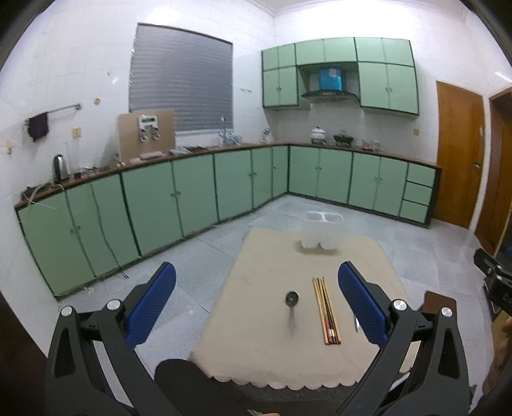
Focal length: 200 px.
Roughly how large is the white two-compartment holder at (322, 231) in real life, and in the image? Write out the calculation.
Real size ≈ 14.1 cm
Edge pixels: (322, 248), (323, 211)
Size in pixels = √((323 − 322)² + (248 − 211)²) = 37 px
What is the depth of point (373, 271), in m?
0.561
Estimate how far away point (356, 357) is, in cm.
29.2
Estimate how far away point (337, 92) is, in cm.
206.3
